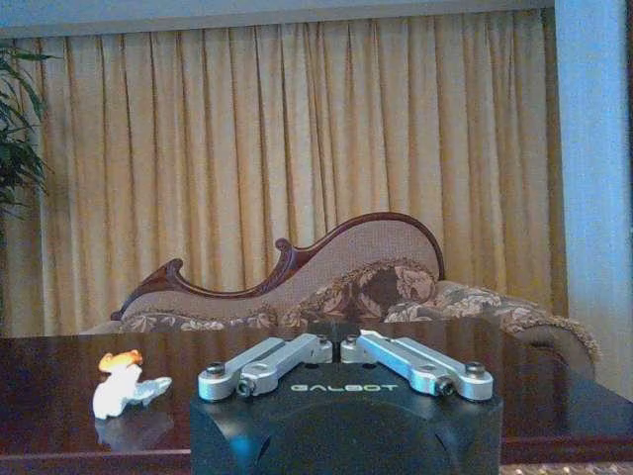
What's the camera's distance to point (256, 58)?
(1) 14.6 feet
(2) 25.8 feet
(3) 8.3 feet
3
what's the real distance point (433, 75) to point (270, 183)
(1) 7.1 feet
(2) 1.4 feet
(3) 2.5 feet
(4) 4.2 feet
4
What's the camera's distance to point (433, 75)?
(1) 8.2 feet
(2) 28.2 feet
(3) 15.2 feet
1
